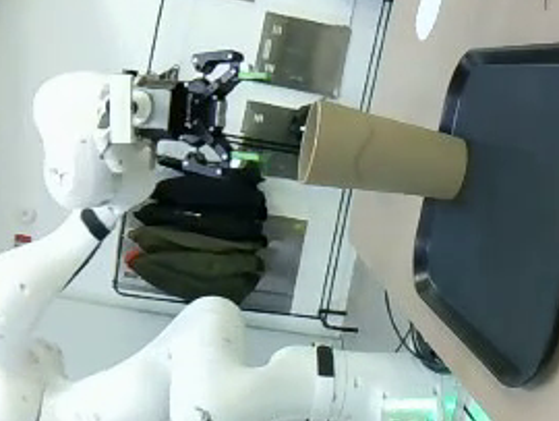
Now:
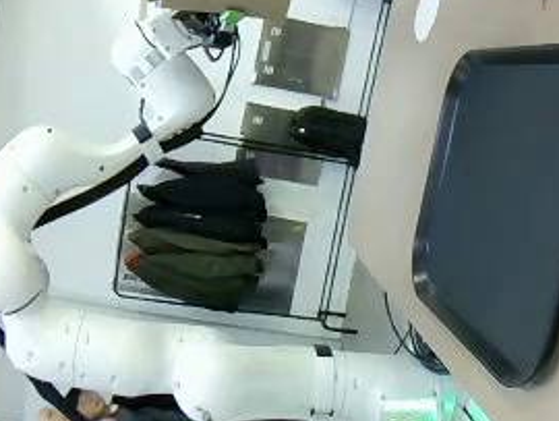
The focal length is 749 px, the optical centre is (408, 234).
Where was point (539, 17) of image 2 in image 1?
[541, 16]
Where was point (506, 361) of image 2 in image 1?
[507, 361]
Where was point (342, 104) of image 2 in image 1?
[343, 103]
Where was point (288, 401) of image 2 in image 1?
[289, 400]
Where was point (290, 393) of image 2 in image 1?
[291, 391]
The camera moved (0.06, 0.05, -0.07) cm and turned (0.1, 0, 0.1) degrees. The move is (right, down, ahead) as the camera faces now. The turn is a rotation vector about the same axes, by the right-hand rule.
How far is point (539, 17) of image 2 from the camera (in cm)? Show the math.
Match in image 1: (541, 16)
Lens distortion: too large to triangulate
Depth ≈ 63.8 cm
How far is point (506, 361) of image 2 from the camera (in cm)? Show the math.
Match in image 1: (507, 361)
Lens distortion: small
Corrected for the turn = (507, 361) rotated by (-0.1, 0, -0.1) degrees = (507, 362)
Parallax in x = 507 - 506 = 1 px, too small to triangulate
Depth ≈ 58.9 cm
